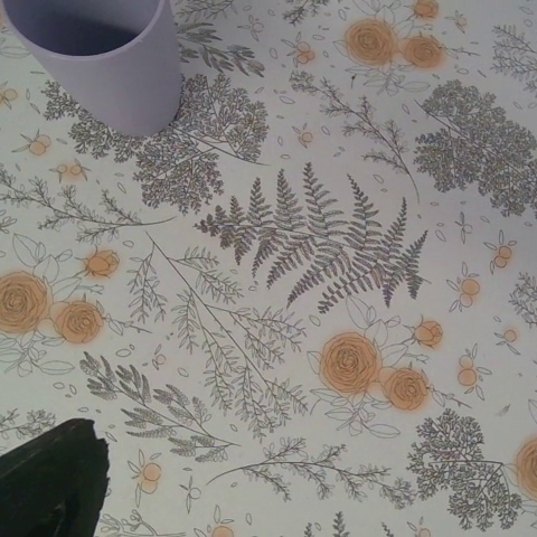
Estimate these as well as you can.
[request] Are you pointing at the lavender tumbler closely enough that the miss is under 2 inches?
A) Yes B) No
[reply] B)
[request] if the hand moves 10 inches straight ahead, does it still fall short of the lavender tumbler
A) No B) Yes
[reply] A)
